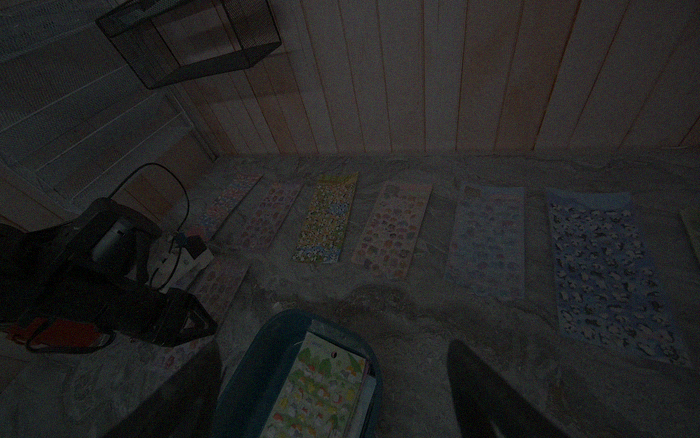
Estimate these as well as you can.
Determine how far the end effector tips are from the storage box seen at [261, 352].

26.1 centimeters.

